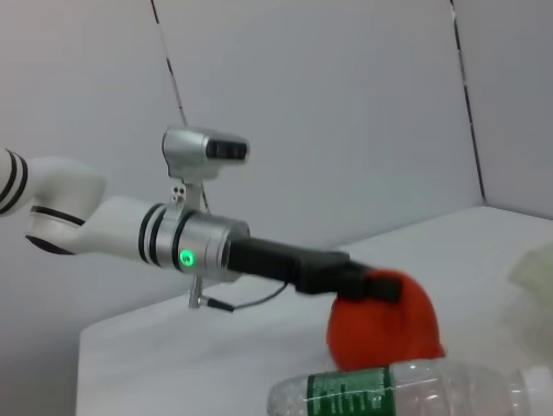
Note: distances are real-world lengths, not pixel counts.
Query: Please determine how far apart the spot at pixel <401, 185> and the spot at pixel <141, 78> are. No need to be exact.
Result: 39 cm
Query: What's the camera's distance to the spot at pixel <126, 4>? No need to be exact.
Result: 82 cm
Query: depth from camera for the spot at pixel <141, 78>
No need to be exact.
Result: 84 cm
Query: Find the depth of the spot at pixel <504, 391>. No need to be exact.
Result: 42 cm
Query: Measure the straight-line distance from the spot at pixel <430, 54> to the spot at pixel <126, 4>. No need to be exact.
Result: 41 cm
